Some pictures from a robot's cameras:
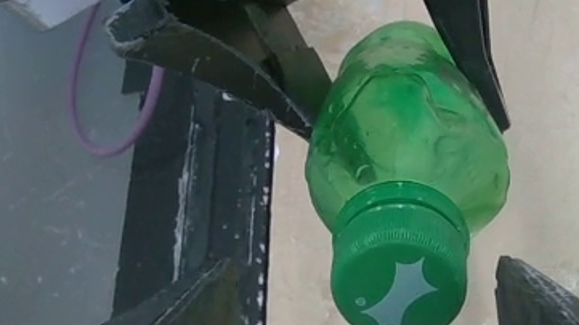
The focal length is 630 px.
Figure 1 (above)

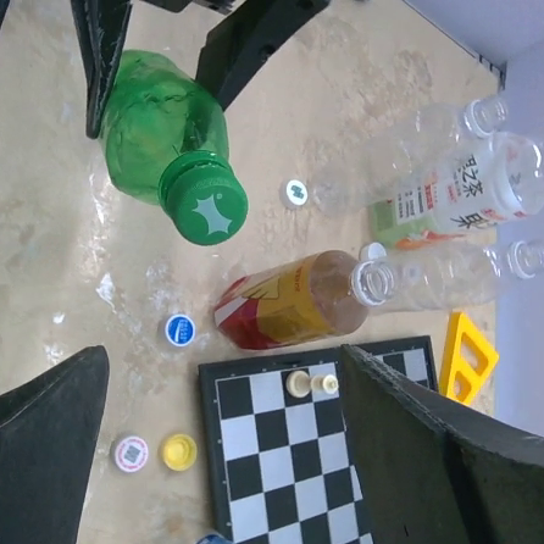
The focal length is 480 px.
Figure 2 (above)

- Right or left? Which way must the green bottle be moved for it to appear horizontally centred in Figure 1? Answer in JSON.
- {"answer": "left"}
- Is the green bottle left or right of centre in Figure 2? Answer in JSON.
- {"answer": "left"}
